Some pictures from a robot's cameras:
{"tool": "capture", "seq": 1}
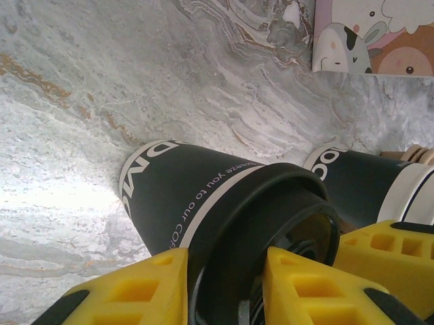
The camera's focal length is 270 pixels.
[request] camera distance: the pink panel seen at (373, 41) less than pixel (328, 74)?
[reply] yes
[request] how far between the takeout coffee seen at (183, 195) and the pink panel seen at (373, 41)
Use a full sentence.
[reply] The distance of the takeout coffee seen at (183, 195) from the pink panel seen at (373, 41) is about 7.3 in.
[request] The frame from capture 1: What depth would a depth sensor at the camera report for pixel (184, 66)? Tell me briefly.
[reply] Pixel (184, 66) appears at a camera distance of 7.2 in.
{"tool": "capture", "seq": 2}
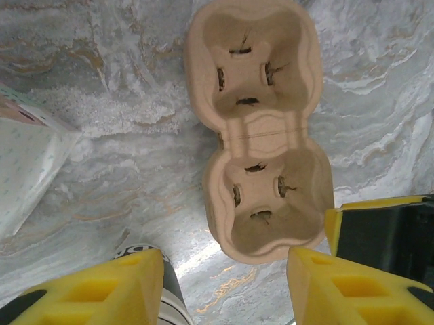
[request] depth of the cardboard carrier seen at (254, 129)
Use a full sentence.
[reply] The camera sees the cardboard carrier seen at (254, 129) at a depth of 8.5 in.
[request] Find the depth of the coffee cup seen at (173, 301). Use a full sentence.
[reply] The z-distance from the camera to the coffee cup seen at (173, 301) is 6.5 in.
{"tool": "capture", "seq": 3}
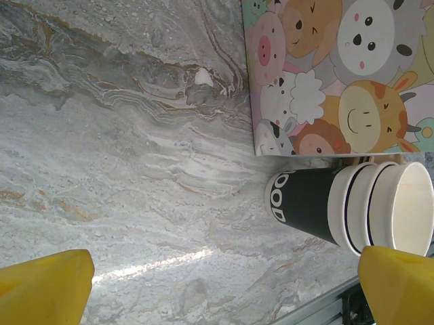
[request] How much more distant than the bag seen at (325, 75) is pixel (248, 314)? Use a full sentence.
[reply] The depth of pixel (248, 314) exceeds that of the bag seen at (325, 75) by 3.8 in.
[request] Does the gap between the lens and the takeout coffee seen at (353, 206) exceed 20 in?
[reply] no
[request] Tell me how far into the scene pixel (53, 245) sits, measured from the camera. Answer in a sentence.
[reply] The distance from the camera to pixel (53, 245) comes out to 7.8 in.
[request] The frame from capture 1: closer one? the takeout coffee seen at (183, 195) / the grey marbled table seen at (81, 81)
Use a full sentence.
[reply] Of the takeout coffee seen at (183, 195) and the grey marbled table seen at (81, 81), the lower depth value goes to the takeout coffee.
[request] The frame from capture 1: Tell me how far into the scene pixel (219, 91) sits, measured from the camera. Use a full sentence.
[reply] Seen from the camera, pixel (219, 91) lies at a depth of 8.1 in.
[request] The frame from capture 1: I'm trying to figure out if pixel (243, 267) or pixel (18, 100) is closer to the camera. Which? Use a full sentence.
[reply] For pixel (243, 267) versus pixel (18, 100), closer to the camera is pixel (243, 267).
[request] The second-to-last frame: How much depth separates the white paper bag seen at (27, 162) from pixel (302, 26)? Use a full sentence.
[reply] From the viewpoint, pixel (302, 26) is farther than the white paper bag seen at (27, 162) by approximately 2.3 in.
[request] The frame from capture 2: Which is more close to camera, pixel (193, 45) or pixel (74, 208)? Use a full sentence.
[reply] Between pixel (193, 45) and pixel (74, 208), the one that comes first in depth is pixel (193, 45).
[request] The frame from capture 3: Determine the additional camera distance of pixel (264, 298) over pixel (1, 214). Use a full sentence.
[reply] The depth offset of pixel (264, 298) relative to pixel (1, 214) is 5.6 in.
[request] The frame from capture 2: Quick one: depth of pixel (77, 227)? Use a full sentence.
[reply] By my estimate, pixel (77, 227) is 9.8 in from the camera.
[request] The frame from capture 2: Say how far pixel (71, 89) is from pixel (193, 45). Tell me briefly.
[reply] Pixel (71, 89) and pixel (193, 45) sit about 4.8 in from each other.
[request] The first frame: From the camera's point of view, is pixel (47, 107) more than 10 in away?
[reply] no
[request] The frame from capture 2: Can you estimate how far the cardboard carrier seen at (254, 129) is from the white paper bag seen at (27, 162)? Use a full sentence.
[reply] The vector from the white paper bag seen at (27, 162) to the cardboard carrier seen at (254, 129) has a length of 6.2 in.
